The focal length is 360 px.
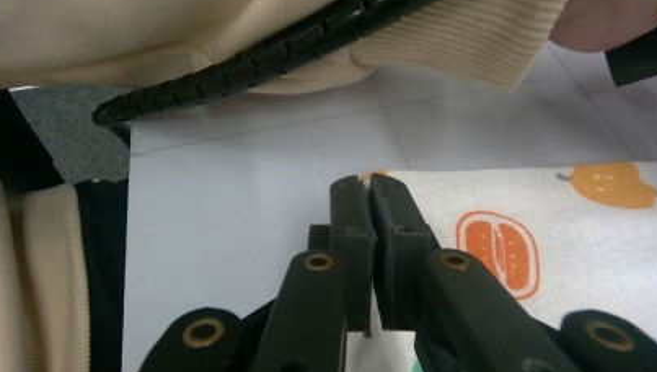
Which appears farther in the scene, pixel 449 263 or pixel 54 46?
pixel 54 46

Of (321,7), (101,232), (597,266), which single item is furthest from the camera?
(101,232)

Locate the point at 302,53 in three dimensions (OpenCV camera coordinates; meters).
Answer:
(-0.008, -0.041, 0.108)

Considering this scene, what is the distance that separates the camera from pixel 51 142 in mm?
866

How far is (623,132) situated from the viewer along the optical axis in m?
0.150

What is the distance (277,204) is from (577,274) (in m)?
0.109

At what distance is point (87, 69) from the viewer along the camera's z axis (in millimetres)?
134

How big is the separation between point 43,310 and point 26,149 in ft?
0.580

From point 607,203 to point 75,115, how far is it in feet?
3.597

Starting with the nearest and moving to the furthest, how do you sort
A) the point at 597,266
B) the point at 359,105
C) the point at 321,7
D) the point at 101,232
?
the point at 321,7
the point at 597,266
the point at 359,105
the point at 101,232

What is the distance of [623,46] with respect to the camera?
0.390 feet

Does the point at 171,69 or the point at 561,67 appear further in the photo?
the point at 561,67

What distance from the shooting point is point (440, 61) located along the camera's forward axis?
11.7 cm

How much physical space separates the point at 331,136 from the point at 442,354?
0.330 feet

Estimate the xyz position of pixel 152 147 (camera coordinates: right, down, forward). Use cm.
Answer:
(-7.2, -1.6, 14.5)

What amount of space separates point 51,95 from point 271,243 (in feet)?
3.637

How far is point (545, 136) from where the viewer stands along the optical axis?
0.149 metres

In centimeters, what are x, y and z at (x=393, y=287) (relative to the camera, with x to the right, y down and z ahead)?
(1.4, 2.2, 7.6)

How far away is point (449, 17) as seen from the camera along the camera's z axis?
0.103 m

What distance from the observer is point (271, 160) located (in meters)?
0.143

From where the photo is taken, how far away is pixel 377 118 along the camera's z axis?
0.153 metres

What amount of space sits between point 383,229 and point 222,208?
0.074m

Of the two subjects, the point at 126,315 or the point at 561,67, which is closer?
the point at 126,315
